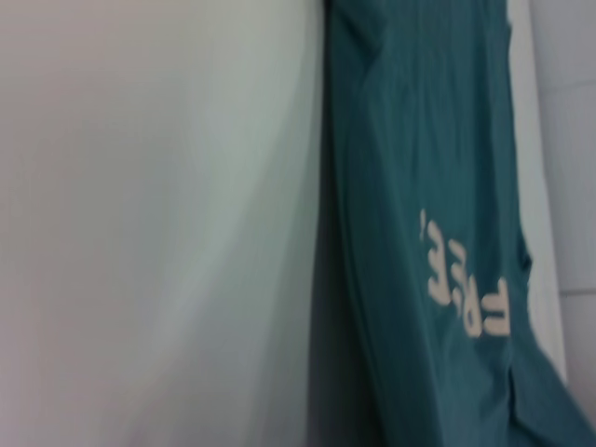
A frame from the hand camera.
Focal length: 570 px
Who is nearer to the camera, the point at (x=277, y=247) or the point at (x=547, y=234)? point at (x=277, y=247)
